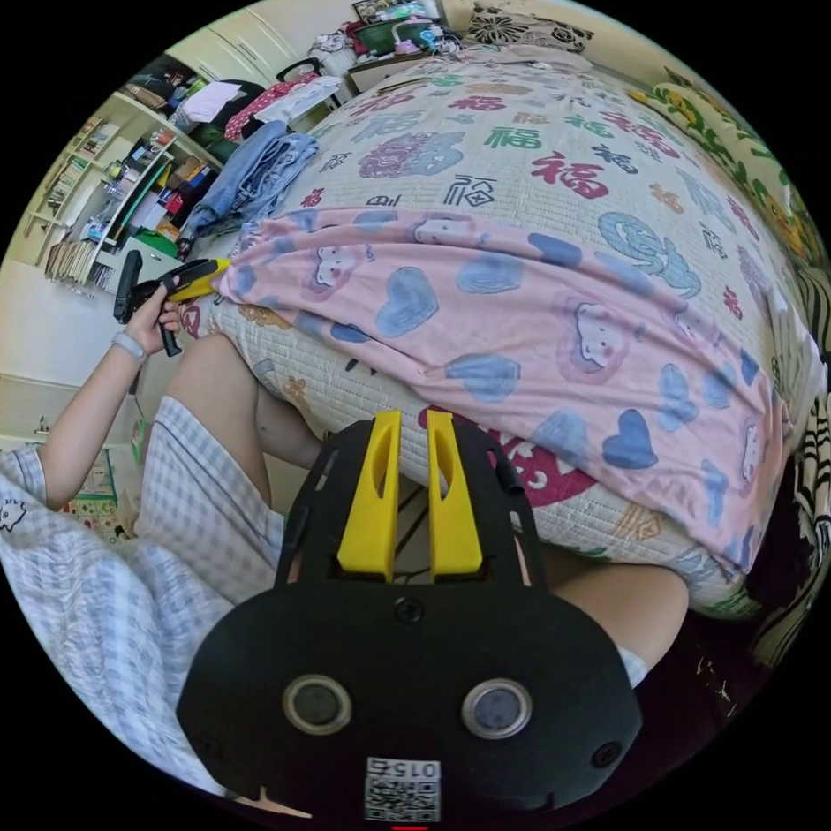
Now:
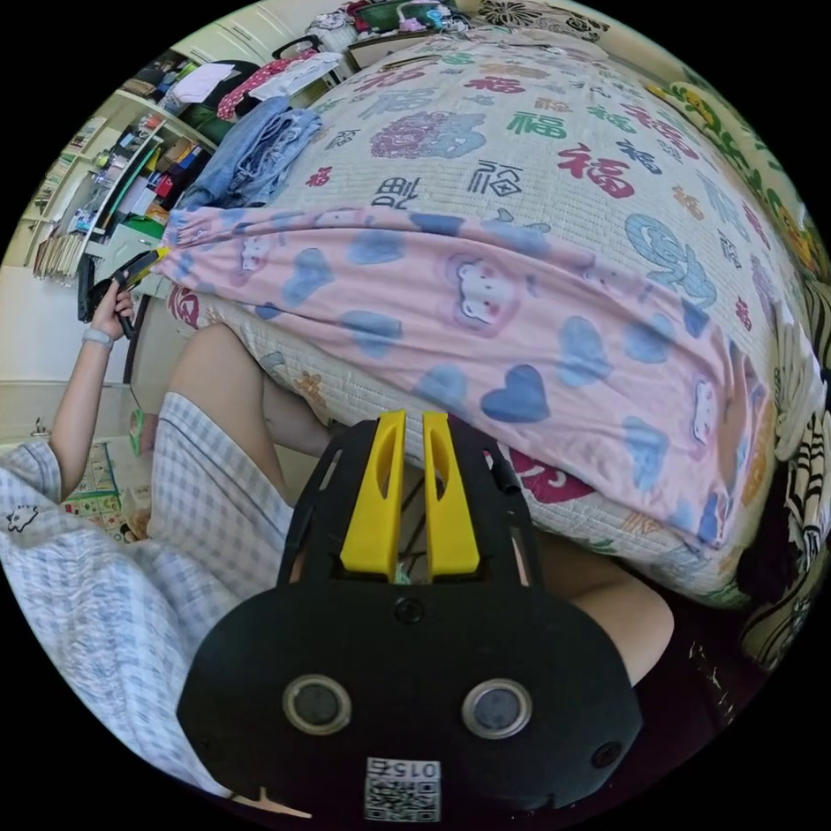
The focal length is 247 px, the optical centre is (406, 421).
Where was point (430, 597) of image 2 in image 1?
on the gripper
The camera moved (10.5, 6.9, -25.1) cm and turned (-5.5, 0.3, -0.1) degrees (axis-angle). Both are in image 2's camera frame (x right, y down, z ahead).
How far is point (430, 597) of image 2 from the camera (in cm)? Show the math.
Same point in image 1: it moves with the camera, so can't triangulate
Estimated depth: about 4.8 cm
